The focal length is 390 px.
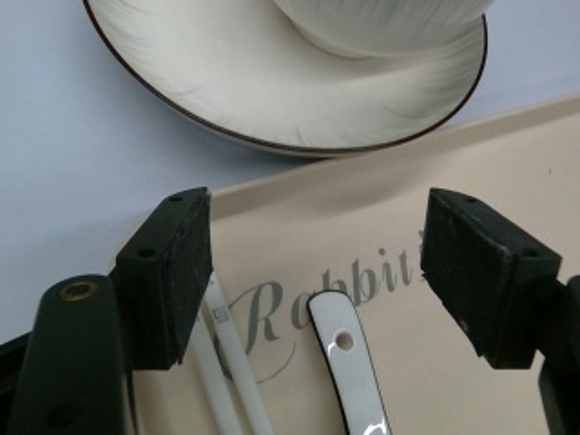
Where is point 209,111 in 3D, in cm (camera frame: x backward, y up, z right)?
(-16.1, 4.3, -3.3)

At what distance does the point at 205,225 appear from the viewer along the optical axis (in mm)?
100

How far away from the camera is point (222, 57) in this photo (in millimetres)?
179

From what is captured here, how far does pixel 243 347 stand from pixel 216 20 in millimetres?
148

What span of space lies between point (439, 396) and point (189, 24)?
0.623 feet

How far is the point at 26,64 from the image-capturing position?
163 millimetres

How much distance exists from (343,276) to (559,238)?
113 millimetres

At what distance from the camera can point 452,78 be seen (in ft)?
0.588

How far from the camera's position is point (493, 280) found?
0.077 metres

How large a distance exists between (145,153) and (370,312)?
0.361ft

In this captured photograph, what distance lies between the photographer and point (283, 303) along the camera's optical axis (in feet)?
0.479

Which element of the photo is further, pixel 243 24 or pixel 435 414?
pixel 243 24

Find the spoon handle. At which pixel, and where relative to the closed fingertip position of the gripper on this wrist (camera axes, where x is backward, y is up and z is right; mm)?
(352, 361), offset (-37, -58, 18)

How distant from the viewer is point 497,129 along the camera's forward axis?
0.638ft

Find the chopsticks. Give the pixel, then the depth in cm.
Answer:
[240, 367], 13.5 cm

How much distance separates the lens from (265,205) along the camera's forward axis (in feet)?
0.516

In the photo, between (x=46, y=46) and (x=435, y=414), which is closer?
(x=435, y=414)

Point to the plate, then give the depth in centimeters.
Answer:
[270,100], 17.5 centimeters

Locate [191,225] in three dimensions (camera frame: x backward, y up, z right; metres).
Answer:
(-0.087, -0.002, -0.022)

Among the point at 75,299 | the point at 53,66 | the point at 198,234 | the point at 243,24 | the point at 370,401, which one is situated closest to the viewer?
the point at 75,299
